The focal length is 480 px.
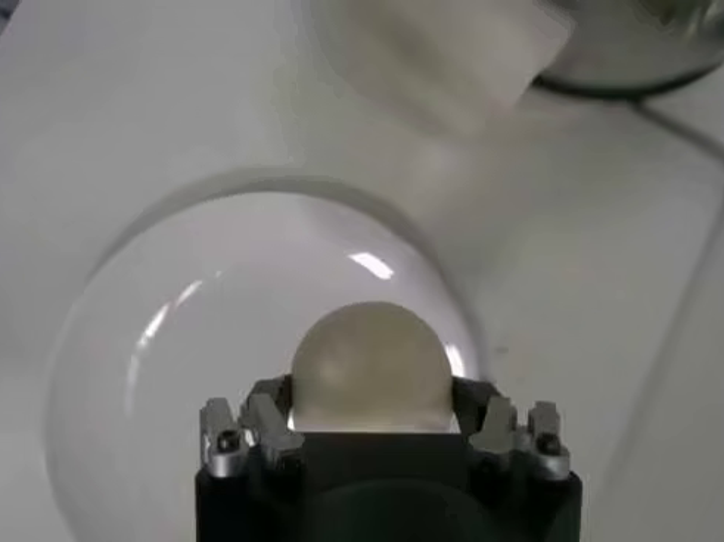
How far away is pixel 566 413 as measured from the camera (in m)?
0.437

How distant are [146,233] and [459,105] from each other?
269mm

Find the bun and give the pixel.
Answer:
(370, 368)

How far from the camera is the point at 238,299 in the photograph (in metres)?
0.365

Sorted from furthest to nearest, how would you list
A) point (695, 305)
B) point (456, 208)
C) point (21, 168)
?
point (695, 305) → point (456, 208) → point (21, 168)

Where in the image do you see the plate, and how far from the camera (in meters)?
(154,398), 0.351 meters

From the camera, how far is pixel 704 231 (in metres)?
0.468

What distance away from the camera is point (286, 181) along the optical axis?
0.377 m

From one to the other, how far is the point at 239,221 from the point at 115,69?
5.63 inches

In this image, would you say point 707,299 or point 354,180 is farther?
point 707,299

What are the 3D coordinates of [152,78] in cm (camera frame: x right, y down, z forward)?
(-15.6, -14.3, 35.3)

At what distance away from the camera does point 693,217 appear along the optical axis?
1.527ft

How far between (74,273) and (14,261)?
0.040m

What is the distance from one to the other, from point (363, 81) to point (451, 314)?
0.662ft

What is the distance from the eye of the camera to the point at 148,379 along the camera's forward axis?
13.79 inches

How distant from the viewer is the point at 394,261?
0.386 meters

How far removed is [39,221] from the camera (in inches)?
13.21

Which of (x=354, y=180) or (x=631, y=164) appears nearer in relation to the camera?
(x=354, y=180)

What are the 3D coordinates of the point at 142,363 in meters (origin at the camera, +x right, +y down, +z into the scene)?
(-0.162, 0.068, 0.349)
